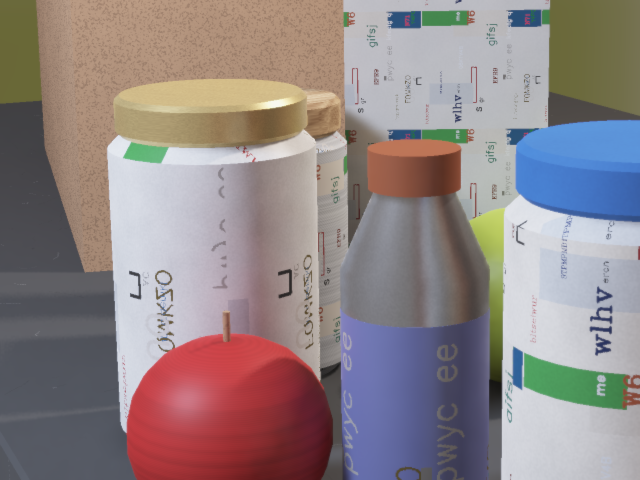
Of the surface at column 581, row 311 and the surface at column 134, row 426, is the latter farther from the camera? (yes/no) yes
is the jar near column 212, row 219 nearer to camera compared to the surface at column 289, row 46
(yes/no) yes
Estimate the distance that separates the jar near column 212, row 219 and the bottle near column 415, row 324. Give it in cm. 10.6
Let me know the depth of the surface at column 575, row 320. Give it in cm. 41.4
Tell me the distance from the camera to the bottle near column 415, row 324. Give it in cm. 50.8
